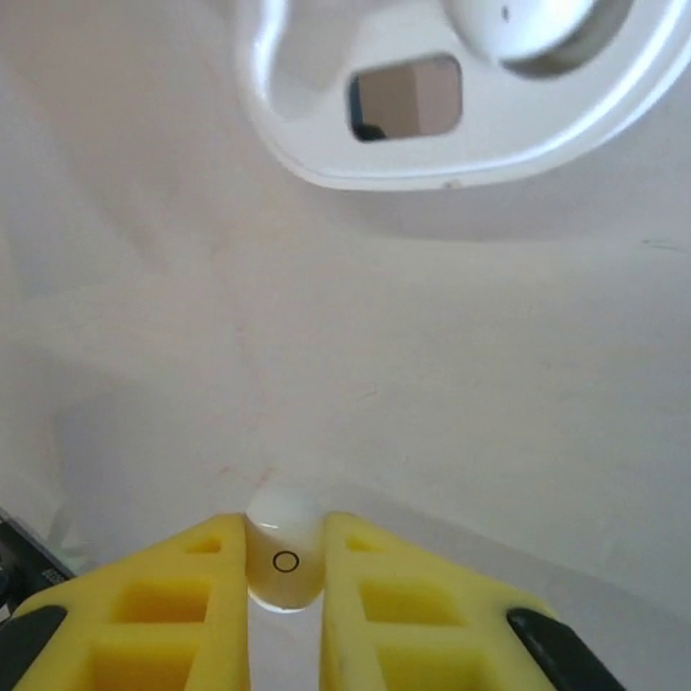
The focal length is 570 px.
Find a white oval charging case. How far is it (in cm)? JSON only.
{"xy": [533, 115], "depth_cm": 5.8}
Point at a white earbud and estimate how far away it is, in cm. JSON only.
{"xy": [507, 29], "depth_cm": 5.4}
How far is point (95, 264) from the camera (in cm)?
17.1
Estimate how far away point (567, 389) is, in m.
0.082
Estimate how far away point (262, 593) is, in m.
0.088
